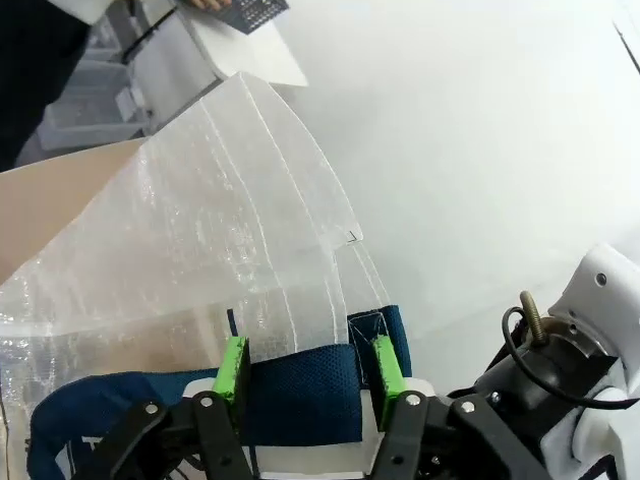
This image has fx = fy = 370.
The distance from the camera to pixel <397, 165> is 1.18 meters.
Seen from the camera, pixel <326, 133> lies at a depth of 1.24 meters.
Taking depth into account, pixel <426, 17> and pixel <295, 416> are 1.22 meters apart.
